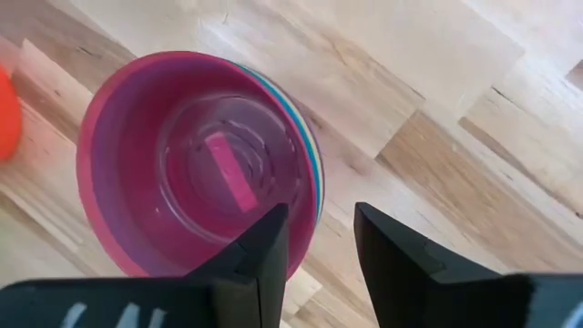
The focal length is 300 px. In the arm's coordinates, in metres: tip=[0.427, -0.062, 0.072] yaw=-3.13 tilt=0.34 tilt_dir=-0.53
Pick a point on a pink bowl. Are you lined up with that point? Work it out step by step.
Pink bowl: pixel (193, 158)
Going straight down, the gripper lands at: (348, 173)
Offset right in the picture ≈ -0.090 m
Offset up in the picture ≈ 0.009 m
Picture right, in the arm's axes = (cos(yaw), sin(yaw)) = (cos(-3.13), sin(-3.13)) = (-1.000, -0.012)
Picture up, in the arm's axes = (-sin(yaw), cos(yaw)) = (0.012, -1.000)
Move = offset right · picture right + offset up · picture up = -0.090 · (-1.000, -0.012) + 0.009 · (0.012, -1.000) = (0.090, -0.008) m
Goal = tip + move = (0.427, -0.062) + (0.090, -0.008) = (0.517, -0.070) m
Distance to move = √(0.090² + (-0.008)²) = 0.090 m
Lined up (within 0.02 m)? 0.090 ≥ 0.02, so no
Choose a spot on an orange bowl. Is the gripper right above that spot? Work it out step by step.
Orange bowl: pixel (11, 114)
Going straight down, the gripper lands at: (348, 173)
Offset right in the picture ≈ -0.254 m
Offset up in the picture ≈ 0.035 m
Picture right, in the arm's axes = (cos(yaw), sin(yaw)) = (cos(-3.13), sin(-3.13)) = (-1.000, -0.012)
Picture up, in the arm's axes = (-sin(yaw), cos(yaw)) = (0.012, -1.000)
Move = offset right · picture right + offset up · picture up = -0.254 · (-1.000, -0.012) + 0.035 · (0.012, -1.000) = (0.254, -0.032) m
Goal = tip + move = (0.427, -0.062) + (0.254, -0.032) = (0.681, -0.094) m
Distance to move = √(0.254² + (-0.032)²) = 0.256 m
Lined up (within 0.02 m)? 0.256 ≥ 0.02, so no
